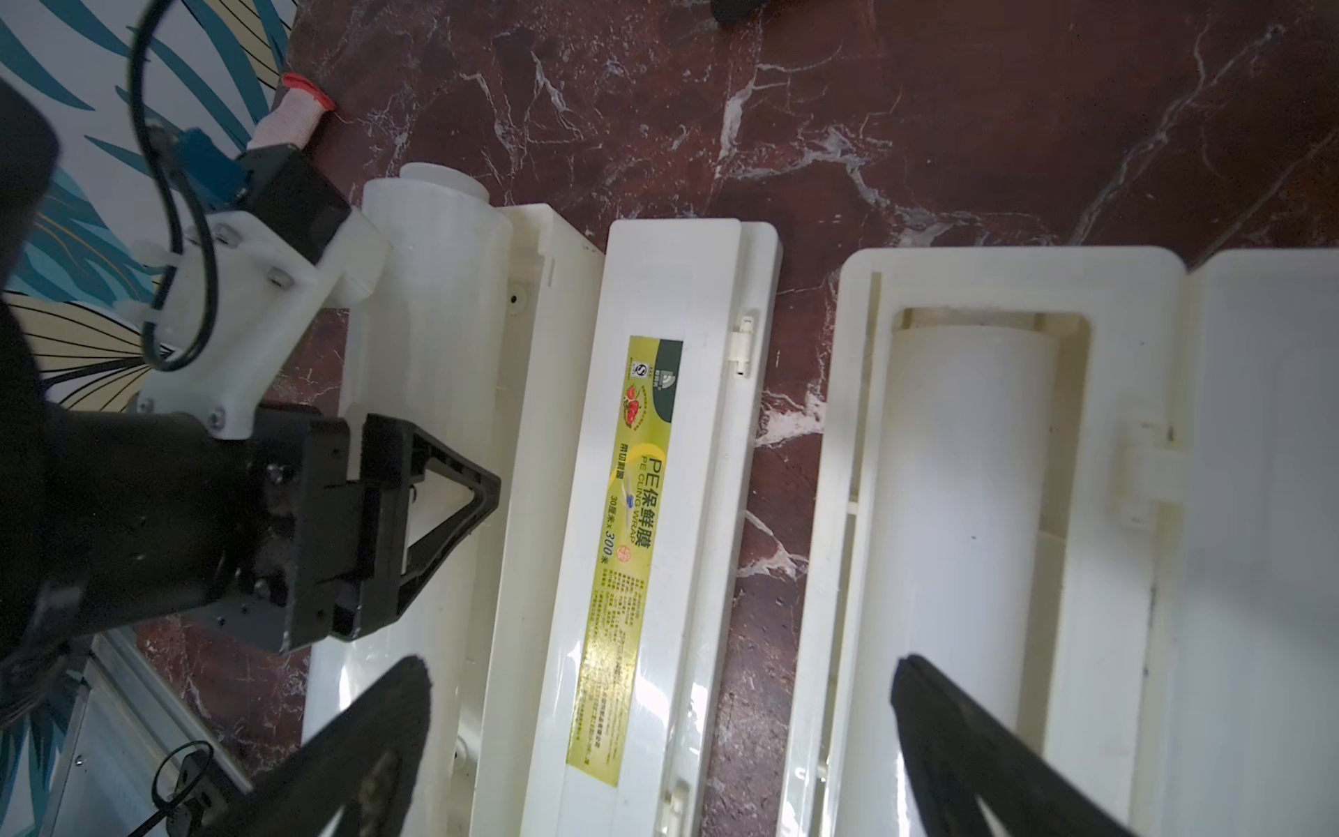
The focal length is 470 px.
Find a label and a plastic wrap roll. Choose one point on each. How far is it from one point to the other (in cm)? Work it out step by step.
Label: pixel (639, 466), depth ≈ 24.1 cm
Plastic wrap roll: pixel (964, 431), depth ≈ 15.7 cm
Offset in the image plane ≈ 11.4 cm
Depth offset = 24.1 - 15.7 = 8.4 cm
Straight-line distance = sqrt(offset in the image plane^2 + depth offset^2) = sqrt(11.4^2 + 8.4^2) = 14.2 cm
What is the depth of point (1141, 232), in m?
0.197
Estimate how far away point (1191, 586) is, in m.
0.125
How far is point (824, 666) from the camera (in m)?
0.160
